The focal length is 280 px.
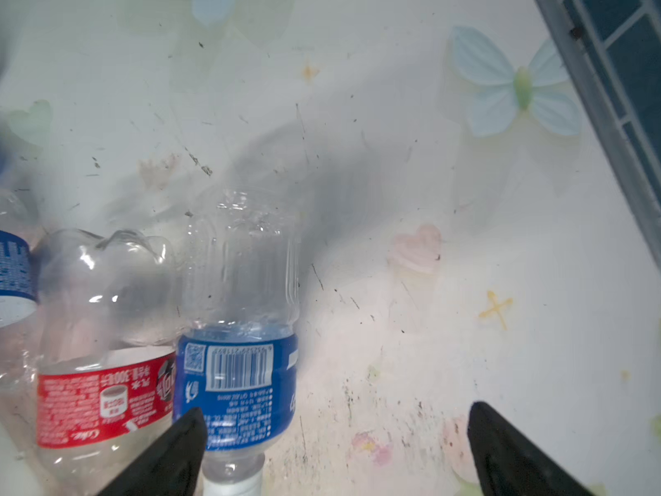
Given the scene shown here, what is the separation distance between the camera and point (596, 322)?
0.629 feet

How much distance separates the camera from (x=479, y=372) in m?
0.188

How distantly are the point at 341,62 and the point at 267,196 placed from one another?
11.3 cm

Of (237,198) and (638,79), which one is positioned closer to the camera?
(237,198)

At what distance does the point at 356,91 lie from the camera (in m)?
0.215

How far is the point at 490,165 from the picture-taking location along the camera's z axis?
8.14 inches

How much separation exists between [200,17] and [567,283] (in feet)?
1.082

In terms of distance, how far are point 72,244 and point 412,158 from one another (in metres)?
0.251

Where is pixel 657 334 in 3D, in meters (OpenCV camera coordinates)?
(0.231, 0.057, 0.190)

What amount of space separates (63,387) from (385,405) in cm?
17.7

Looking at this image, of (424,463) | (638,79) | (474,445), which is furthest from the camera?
(638,79)

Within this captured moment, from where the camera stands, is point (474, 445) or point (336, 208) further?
point (336, 208)

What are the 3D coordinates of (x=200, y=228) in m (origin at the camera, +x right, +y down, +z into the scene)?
(-0.093, -0.012, 0.203)

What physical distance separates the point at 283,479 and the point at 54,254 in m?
0.217

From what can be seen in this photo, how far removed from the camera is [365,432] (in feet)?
0.602

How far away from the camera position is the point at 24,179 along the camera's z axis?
20.8cm

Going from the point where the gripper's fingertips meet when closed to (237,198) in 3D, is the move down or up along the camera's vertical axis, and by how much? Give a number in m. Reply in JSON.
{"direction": "up", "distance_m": 0.087}

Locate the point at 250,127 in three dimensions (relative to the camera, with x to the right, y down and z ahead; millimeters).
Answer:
(-59, -83, 212)

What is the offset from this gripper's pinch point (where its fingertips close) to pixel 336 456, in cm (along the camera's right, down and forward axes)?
(0.4, 7.6, 9.0)

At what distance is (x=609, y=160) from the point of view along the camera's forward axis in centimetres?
21.1

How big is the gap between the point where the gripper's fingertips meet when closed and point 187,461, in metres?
0.044

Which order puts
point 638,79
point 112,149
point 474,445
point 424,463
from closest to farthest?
point 474,445 → point 424,463 → point 112,149 → point 638,79

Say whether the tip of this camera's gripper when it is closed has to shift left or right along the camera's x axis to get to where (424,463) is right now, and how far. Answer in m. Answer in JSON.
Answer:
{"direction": "right", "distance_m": 0.063}

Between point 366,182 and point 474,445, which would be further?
point 366,182

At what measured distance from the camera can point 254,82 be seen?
0.217 meters

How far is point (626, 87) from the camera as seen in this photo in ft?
0.805

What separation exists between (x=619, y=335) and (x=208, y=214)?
0.992 feet
